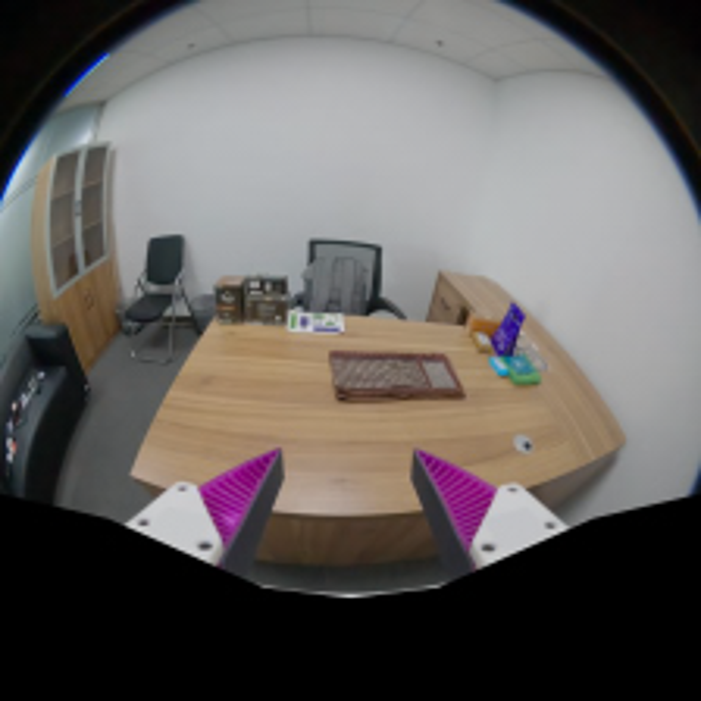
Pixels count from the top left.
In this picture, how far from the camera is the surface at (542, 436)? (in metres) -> 0.605
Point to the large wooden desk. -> (283, 424)
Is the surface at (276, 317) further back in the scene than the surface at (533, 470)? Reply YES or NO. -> YES
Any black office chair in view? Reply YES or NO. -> YES
